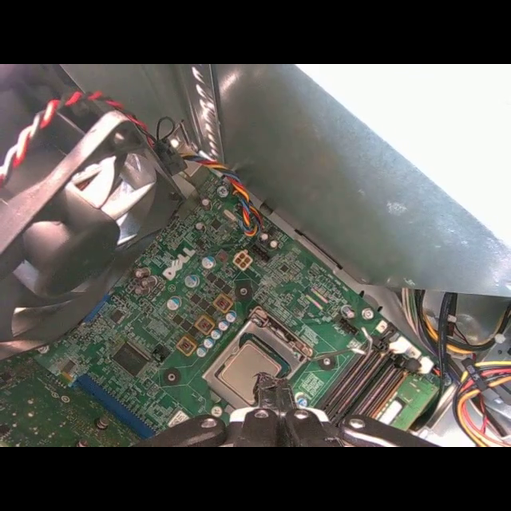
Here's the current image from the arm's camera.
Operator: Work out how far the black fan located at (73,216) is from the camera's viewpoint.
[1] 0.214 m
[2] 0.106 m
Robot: 2
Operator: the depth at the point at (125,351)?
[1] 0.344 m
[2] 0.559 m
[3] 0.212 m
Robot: 3
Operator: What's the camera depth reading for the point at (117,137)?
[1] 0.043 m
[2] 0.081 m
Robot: 2
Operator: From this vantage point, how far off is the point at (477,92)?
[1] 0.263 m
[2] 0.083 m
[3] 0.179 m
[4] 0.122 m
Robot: 2
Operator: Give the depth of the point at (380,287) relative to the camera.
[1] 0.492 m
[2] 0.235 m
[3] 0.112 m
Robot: 2
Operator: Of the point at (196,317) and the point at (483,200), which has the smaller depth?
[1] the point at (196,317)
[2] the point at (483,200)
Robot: 2
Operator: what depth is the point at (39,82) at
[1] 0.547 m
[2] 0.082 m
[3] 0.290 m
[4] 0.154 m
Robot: 2
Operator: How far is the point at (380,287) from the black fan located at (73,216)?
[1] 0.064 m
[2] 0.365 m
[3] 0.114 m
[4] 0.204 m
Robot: 4
